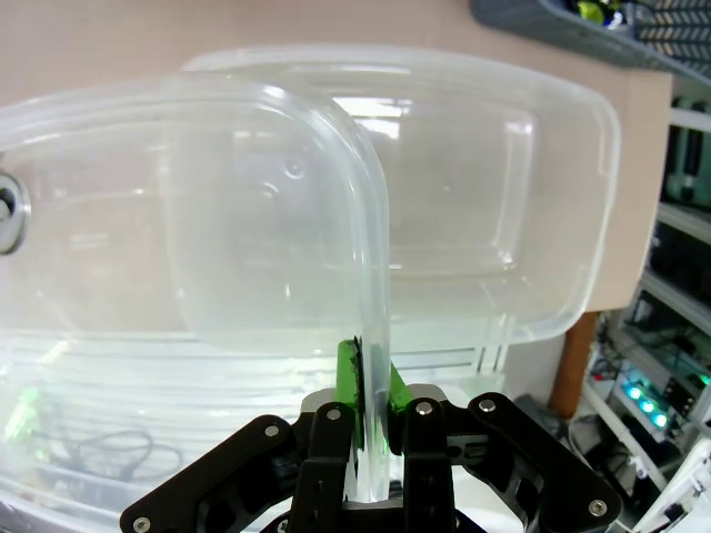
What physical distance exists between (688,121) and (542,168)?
4.048 ft

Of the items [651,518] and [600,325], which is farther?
[600,325]

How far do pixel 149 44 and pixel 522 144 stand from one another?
14.11 inches

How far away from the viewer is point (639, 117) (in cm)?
35.5

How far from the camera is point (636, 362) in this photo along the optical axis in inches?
52.68

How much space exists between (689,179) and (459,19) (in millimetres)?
1407

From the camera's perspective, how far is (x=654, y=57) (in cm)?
22.4

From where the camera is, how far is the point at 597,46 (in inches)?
10.18

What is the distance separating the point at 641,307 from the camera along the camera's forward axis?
1390 mm

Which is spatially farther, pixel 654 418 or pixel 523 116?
pixel 654 418

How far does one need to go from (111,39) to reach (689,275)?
1.670 metres

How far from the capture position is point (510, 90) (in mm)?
330

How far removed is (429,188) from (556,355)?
62.48 inches

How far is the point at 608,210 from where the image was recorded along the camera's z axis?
0.288 metres

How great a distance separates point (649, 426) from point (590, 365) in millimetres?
478

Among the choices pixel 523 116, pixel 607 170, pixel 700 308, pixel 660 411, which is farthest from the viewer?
pixel 660 411

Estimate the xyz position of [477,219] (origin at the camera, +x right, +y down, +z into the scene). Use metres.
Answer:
(0.113, -0.054, 0.379)

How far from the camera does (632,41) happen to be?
21.3cm

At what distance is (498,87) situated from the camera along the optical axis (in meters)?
0.328

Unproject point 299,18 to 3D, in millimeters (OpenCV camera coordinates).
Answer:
(-52, -217, 291)

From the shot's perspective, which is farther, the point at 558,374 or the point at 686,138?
the point at 558,374

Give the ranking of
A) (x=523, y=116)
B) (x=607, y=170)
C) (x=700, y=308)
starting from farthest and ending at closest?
(x=700, y=308) → (x=523, y=116) → (x=607, y=170)

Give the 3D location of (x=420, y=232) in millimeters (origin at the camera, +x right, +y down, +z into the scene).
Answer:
(56, -40, 377)
